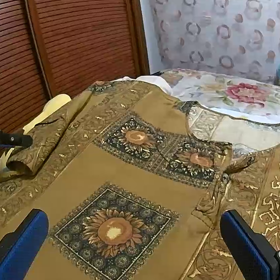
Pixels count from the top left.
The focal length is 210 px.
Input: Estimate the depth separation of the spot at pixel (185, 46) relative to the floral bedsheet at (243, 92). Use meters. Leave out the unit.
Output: 0.894
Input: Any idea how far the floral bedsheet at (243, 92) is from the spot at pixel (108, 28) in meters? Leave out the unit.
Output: 0.859
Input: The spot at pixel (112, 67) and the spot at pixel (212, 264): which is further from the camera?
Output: spot at pixel (112, 67)
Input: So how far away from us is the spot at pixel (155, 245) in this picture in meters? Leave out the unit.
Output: 0.190
